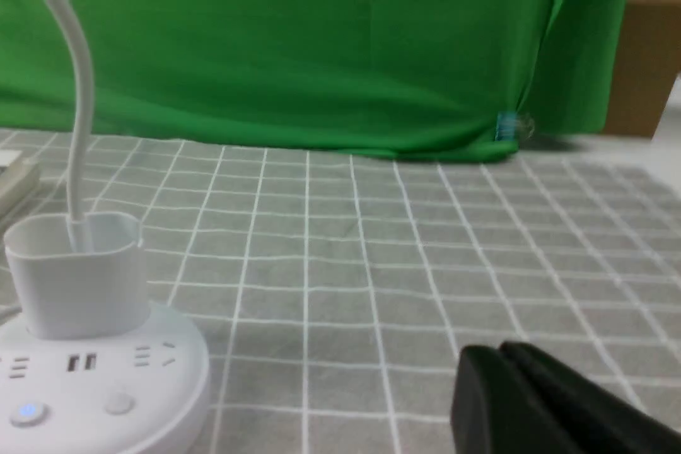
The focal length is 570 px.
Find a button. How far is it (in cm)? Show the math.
Location: (29, 415)
Edges: (11, 414), (46, 414)
Span in pixels = 46 - 11 = 35 px
True span ≈ 1.6 cm
Distance = focal length × true span / span in pixels = 570 × 1.6 / 35 = 26.1 cm
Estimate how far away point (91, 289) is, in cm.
30.3
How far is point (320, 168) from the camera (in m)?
0.602
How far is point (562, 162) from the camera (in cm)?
65.4
